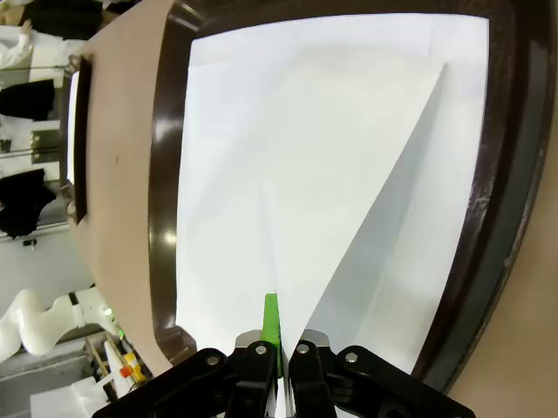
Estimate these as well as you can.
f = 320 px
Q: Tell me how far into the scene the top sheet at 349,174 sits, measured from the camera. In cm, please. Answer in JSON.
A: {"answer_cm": 16.2}
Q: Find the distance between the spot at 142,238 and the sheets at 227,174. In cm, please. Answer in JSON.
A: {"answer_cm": 21.7}
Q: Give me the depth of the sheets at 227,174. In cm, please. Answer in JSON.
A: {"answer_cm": 23.5}
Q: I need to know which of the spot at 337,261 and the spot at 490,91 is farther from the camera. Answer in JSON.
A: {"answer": "spot at 337,261"}
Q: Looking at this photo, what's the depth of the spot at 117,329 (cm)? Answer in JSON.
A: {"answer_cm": 91.2}
